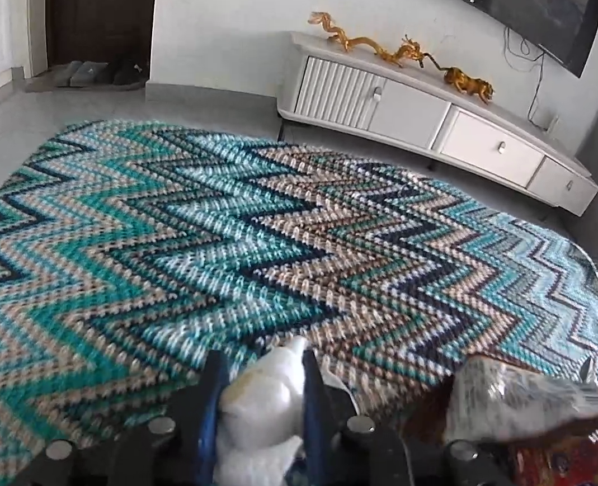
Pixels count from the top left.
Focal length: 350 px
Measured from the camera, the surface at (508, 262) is 251mm away.
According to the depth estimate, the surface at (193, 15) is 1159mm from the camera.
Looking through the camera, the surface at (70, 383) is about 108mm away.
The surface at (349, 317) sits 170mm from the camera.
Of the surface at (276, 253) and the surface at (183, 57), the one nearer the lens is the surface at (276, 253).
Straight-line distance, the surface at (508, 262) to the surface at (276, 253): 200mm.
